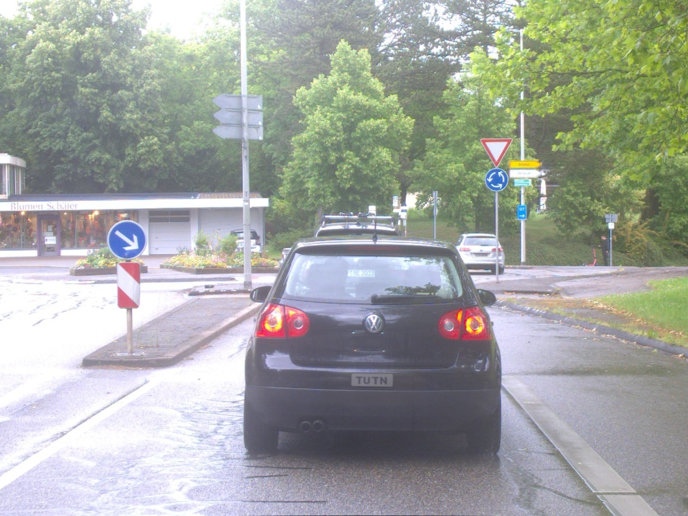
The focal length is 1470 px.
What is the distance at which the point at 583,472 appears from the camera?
31.0 feet

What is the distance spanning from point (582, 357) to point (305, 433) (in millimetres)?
8962

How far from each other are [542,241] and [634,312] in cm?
5269

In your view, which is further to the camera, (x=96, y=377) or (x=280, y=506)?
(x=96, y=377)

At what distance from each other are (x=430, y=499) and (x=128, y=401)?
16.5 ft

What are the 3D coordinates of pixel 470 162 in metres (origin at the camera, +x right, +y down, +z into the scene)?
(6.47, -4.88, 75.49)

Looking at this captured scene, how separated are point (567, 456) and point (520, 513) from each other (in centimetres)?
242

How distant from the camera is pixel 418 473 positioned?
370 inches

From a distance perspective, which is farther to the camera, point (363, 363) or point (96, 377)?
point (96, 377)

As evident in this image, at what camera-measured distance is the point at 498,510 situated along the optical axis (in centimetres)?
816

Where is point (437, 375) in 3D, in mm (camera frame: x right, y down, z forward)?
(584, 729, 9196)

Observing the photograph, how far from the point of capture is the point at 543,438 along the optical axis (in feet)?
36.1

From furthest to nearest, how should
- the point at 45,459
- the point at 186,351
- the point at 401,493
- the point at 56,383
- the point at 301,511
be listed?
the point at 186,351
the point at 56,383
the point at 45,459
the point at 401,493
the point at 301,511

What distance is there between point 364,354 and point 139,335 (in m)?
12.4

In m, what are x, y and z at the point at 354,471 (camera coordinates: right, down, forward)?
(0.07, 1.35, 9.37)

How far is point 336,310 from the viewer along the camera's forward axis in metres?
9.29

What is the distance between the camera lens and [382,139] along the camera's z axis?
72.1m

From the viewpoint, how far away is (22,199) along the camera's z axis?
79.3 m

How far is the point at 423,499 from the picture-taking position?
850 cm

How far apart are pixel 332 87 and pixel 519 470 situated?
213ft

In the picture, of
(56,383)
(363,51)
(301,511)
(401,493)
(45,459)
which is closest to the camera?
(301,511)

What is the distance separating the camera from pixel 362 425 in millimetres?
9147

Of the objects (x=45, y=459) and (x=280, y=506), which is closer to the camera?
(x=280, y=506)
